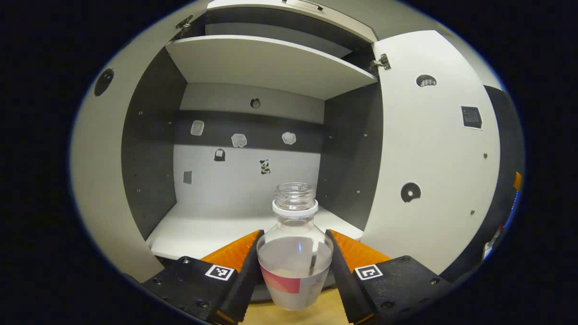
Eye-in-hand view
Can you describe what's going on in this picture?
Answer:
A two-fingered gripper is holding a clear plastic bottle without a cap in front of an open cabinet. The cabinet's doors are swung wide, and its main compartment looks empty apart from several stickers on the back wall. The wide fisheye view leaves black corners around the scene.
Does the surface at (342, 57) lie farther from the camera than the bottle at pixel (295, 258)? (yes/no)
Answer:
Yes.
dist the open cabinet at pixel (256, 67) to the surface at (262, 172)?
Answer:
34.3 centimetres.
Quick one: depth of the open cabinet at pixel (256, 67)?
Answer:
30.5 centimetres.
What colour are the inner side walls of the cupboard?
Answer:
Dark grey
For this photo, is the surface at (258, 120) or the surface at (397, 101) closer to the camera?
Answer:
The surface at (397, 101).
